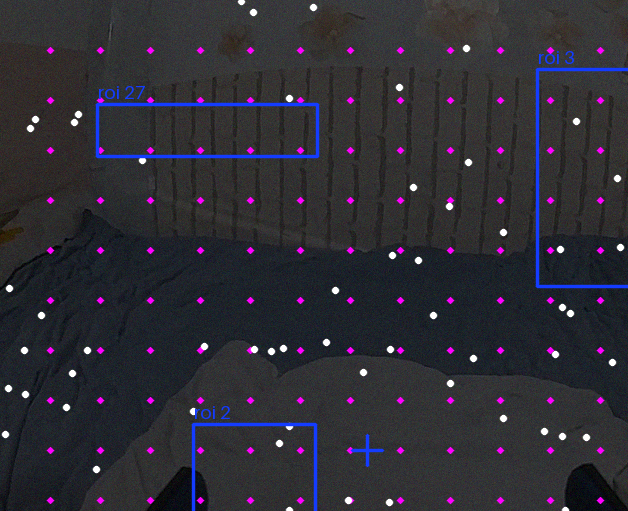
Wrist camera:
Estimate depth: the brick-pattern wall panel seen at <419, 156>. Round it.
Approximately 1.3 m.

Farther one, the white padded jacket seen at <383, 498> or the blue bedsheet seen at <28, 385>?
The blue bedsheet.

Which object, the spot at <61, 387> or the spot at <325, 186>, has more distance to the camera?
The spot at <325, 186>.

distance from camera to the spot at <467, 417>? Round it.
Approximately 0.4 m.

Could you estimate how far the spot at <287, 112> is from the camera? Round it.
Approximately 1.4 m.

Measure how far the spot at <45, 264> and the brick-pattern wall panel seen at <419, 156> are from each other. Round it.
Approximately 1.2 m.

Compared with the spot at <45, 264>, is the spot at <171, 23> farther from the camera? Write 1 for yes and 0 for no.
1

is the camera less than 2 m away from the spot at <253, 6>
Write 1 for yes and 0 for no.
1

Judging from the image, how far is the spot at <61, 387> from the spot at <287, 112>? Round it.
Approximately 1.1 m.

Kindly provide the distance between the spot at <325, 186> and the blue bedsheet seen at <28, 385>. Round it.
Approximately 1.0 m.

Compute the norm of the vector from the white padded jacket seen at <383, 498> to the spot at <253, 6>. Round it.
Approximately 1.5 m.

